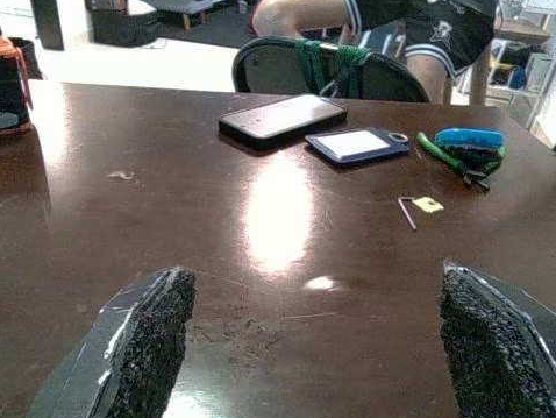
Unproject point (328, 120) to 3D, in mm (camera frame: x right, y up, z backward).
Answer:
(64, 112, -604)

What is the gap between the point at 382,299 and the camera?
1.090 feet

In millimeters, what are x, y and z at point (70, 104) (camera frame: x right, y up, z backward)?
(-266, 135, -602)

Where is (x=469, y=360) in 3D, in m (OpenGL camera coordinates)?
(0.038, -0.030, -0.093)

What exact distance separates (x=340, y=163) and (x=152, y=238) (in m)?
0.23

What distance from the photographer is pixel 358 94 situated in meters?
0.89

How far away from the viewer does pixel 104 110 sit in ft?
1.96

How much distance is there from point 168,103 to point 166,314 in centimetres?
58.2

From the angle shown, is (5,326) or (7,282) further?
(7,282)

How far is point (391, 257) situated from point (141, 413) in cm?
32.1

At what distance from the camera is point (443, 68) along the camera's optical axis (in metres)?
1.18

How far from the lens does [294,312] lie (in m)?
0.31

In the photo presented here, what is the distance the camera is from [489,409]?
8.3cm

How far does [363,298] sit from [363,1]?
42.65 inches

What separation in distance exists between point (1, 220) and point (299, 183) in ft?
0.87

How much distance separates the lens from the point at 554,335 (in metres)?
0.08

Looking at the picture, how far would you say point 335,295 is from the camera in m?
0.33

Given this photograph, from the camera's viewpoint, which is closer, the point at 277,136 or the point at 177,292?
the point at 177,292

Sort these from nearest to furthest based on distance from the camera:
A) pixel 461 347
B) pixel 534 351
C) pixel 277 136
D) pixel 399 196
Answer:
pixel 534 351
pixel 461 347
pixel 399 196
pixel 277 136

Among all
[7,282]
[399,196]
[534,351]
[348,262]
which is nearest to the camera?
[534,351]

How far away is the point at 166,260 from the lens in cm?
34.9

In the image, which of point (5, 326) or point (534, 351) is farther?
point (5, 326)
